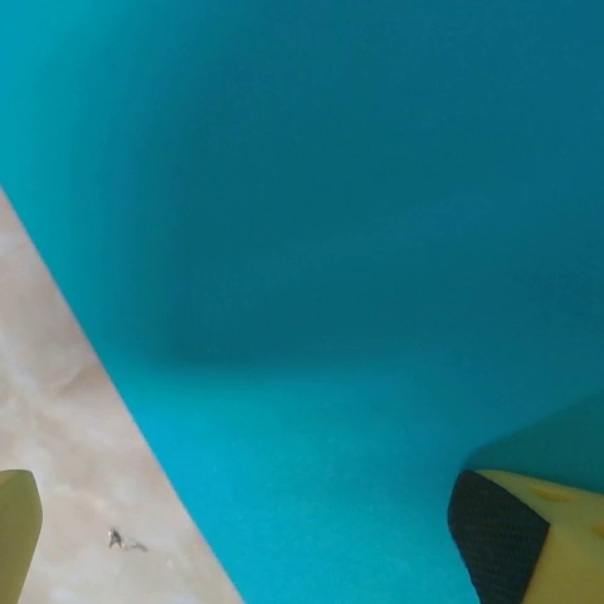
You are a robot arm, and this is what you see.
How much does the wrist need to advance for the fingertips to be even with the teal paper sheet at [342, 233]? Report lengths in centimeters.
1.9cm.
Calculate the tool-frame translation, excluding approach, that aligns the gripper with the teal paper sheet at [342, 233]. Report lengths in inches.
Right by 0.6in, up by 1.8in.
